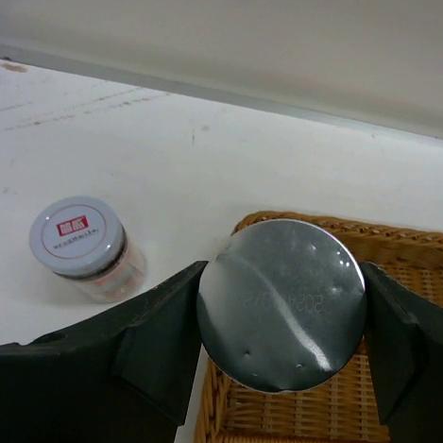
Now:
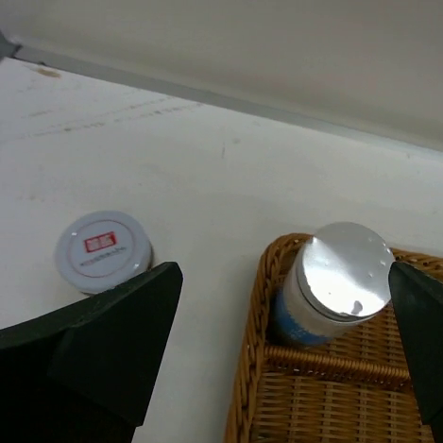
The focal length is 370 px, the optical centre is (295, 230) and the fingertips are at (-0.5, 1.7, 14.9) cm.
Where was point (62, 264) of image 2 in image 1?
[37, 247]
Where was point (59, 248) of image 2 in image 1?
[33, 233]
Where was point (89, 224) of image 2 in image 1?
[61, 209]
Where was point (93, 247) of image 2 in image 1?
[66, 231]
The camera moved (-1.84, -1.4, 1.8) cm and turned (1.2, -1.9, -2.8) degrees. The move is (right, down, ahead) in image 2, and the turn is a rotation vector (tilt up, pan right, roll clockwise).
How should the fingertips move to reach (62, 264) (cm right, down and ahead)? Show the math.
In image 1: (37, 247)
Lens distortion: small
Corrected for the turn = (37, 247) rotated by (-1.2, 1.9, 2.8) degrees = (54, 242)
Disparity in y = 242 − 264 = -22 px
Pixels from centre = 242 − 230 = 12 px
Depth = (focal length × move down − pixels from centre × move ahead) ÷ disparity = (370 × (-1.4) − 12 × 1.8) ÷ (-22) = (-518 − 21.6) ÷ (-22) = -539.6 ÷ (-22) = 24.5 cm
Right of the camera ≈ -15.6 cm
Down from the camera ≈ 2.3 cm
From the fingertips = (right, down, depth) − fingertips = (-15.6, 2.3, 24.5) − (-0.5, 1.7, 14.9) = (-15.1, 0.6, 9.6) cm
Between the fingers? no
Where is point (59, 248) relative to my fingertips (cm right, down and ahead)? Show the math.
In image 1: (33, 233)
Lens distortion: small
Corrected for the turn = (33, 233) rotated by (-1.2, 1.9, 2.8) degrees = (51, 228)
Disparity in y = 228 − 248 = -20 px
Pixels from centre = 228 − 230 = -2 px
Depth = (focal length × move down − pixels from centre × move ahead) ÷ disparity = (370 × (-1.4) − (-2) × 1.8) ÷ (-20) = (-518 − (-3.6)) ÷ (-20) = -514.4 ÷ (-20) = 25.7 cm
Right of the camera ≈ -16.6 cm
Down from the camera ≈ 1.3 cm
From the fingertips = (right, down, depth) − fingertips = (-16.6, 1.3, 25.7) − (-0.5, 1.7, 14.9) = (-16.1, -0.4, 10.8) cm
Between the fingers? no
